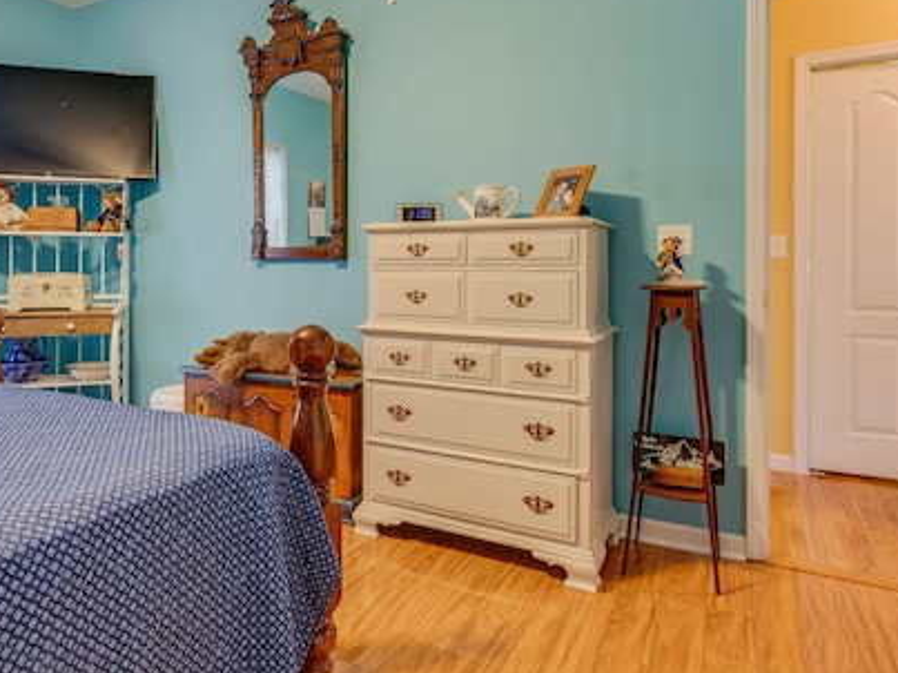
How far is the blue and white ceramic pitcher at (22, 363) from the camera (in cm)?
341.2
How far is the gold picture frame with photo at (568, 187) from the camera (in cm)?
233.4
